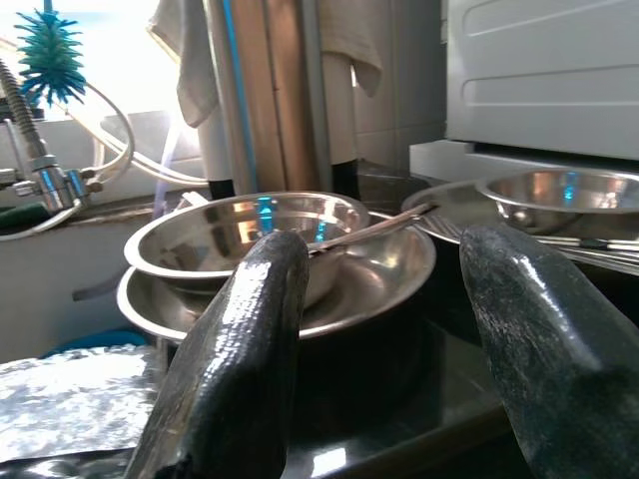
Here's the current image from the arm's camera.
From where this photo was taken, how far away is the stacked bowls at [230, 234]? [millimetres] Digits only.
291

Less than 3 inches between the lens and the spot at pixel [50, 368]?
no

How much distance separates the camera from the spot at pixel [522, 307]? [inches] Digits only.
2.7

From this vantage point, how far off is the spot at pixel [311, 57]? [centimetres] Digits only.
39.2

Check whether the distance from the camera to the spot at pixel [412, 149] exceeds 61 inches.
no

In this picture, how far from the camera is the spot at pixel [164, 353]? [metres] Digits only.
0.194

